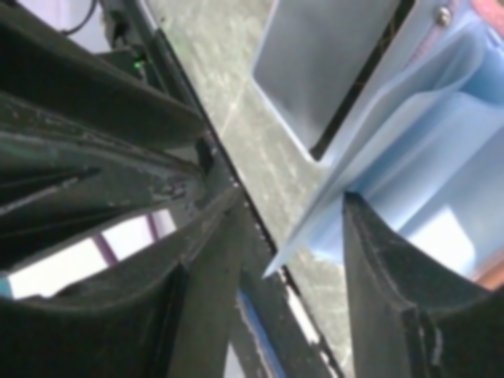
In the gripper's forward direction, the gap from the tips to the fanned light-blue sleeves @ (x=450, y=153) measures 0.6 centimeters.
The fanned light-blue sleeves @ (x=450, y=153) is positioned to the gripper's right.
